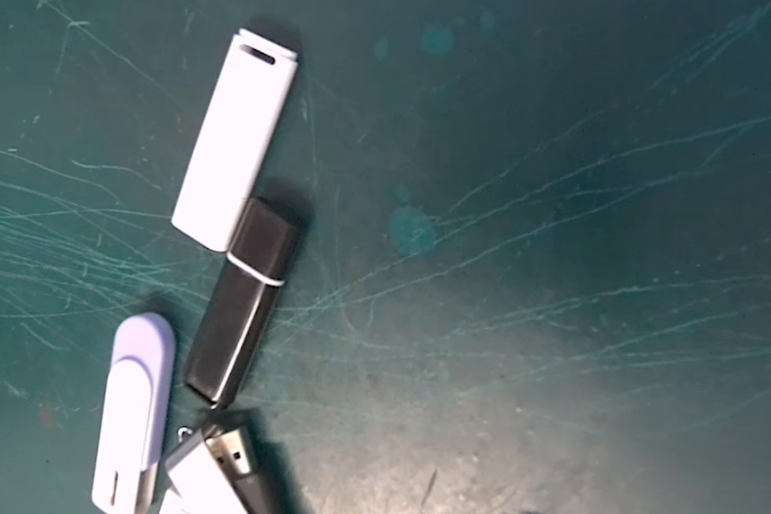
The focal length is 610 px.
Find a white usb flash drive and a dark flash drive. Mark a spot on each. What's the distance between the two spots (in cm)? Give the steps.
White usb flash drive: at (257, 71), depth: about 17.0 cm
Dark flash drive: at (257, 261), depth: about 16.9 cm
Difference in the image plane: about 5.0 cm
Depth difference = 17.0 - 16.9 = 0.1 cm
Straight-line distance = sqrt(difference in the image plane^2 + depth difference^2) = sqrt(5.0^2 + 0.1^2) = 5.0 cm
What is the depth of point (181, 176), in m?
0.186
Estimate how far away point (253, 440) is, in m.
0.180
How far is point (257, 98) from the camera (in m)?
0.170
